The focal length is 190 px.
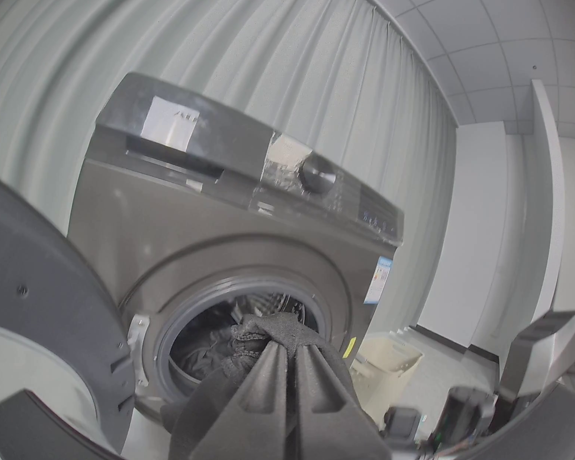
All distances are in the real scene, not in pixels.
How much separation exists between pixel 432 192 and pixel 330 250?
6.399 ft

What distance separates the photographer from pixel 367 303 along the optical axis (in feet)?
1.323

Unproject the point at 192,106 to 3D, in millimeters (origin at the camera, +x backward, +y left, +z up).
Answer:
(-195, 114, 150)

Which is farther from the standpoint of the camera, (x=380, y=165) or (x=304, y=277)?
(x=380, y=165)

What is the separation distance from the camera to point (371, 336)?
2.760ft

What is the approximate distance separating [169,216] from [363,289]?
381 mm

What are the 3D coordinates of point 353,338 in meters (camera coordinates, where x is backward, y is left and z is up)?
(-0.403, -0.157, -0.256)

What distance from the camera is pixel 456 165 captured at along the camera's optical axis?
198.2 cm

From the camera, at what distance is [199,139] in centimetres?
19.9

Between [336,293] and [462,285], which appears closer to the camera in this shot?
[336,293]

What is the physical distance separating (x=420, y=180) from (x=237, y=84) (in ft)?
5.267

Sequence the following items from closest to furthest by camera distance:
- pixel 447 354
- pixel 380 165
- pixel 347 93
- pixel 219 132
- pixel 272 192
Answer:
pixel 219 132, pixel 272 192, pixel 347 93, pixel 380 165, pixel 447 354

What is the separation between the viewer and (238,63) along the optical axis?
65.4 centimetres

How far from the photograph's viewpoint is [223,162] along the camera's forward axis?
0.700 ft

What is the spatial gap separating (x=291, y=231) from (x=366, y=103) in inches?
48.47

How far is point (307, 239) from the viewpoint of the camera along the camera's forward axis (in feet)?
0.972

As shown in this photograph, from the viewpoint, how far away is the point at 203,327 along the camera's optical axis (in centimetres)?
44.6

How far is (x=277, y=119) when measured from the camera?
2.580 feet

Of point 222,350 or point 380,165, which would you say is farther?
point 380,165

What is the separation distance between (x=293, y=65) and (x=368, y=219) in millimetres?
922

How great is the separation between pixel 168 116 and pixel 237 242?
0.177 m

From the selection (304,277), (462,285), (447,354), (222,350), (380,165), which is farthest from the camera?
(462,285)

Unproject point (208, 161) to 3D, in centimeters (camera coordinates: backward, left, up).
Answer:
(-20.7, 9.0, 7.9)
